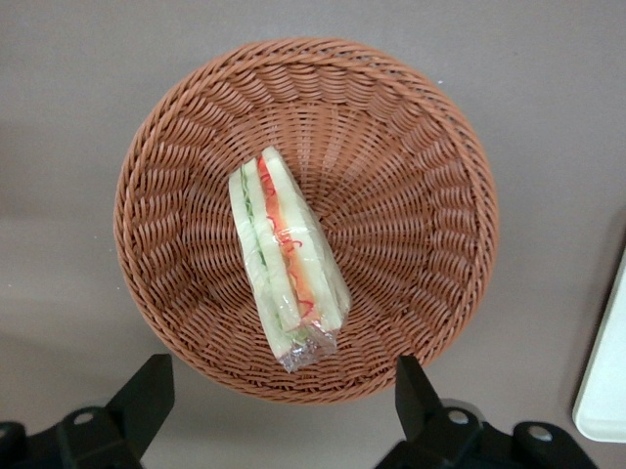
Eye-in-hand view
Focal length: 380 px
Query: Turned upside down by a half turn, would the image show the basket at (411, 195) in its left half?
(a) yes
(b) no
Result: a
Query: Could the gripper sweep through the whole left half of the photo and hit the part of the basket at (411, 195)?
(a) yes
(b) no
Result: b
